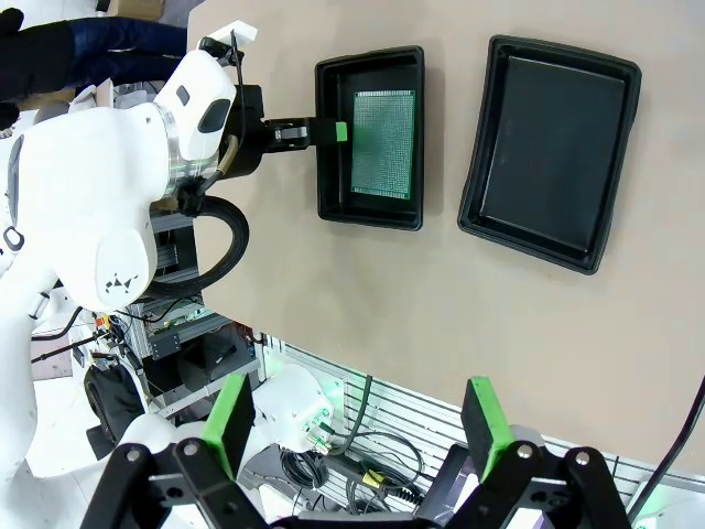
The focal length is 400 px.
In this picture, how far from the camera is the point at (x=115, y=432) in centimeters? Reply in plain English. Relative to the camera, the point at (x=115, y=432) sits at a depth of 148.8 cm.
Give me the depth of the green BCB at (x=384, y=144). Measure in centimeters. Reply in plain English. In this image, the depth of the green BCB at (x=384, y=144) is roughly 42.6 cm.
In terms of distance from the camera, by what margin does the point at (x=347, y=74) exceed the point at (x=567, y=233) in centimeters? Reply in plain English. The depth of the point at (x=347, y=74) minus the depth of the point at (x=567, y=233) comes out to 9.8 cm.
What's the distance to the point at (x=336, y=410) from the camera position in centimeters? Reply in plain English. Relative to the camera, the point at (x=336, y=410) sits at a depth of 78.8 cm.
